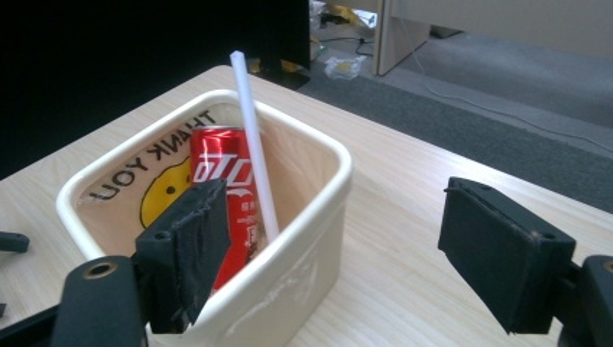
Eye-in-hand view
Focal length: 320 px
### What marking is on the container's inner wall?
A yellow smiley face and reversed "THANK YOU" lettering

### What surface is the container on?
It is on a light wood-grain table.

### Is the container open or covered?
The container is open at the top, with no lid.

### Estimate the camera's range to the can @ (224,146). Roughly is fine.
25 cm

